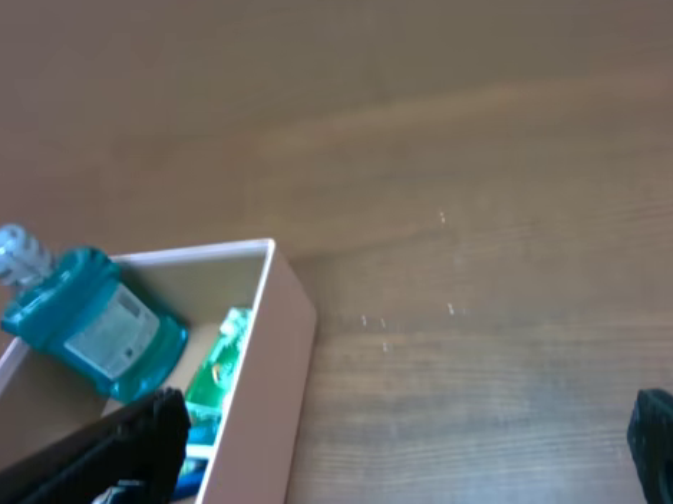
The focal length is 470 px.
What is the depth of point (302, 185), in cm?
55.8
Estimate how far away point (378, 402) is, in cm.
35.7
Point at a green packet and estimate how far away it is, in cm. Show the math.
Location: (213, 381)
Opposite edges: (194, 423), (245, 308)
Size in the image = sqrt((245 - 194)**2 + (423 - 308)**2) = 126 px
Real size ~ 9.8 cm
Depth = focal length * real size / size in the image = 470 * 9.8 / 126 = 36.6 cm
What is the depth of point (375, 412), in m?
0.35
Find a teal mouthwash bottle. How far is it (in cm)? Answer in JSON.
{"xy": [76, 312], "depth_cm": 32.8}
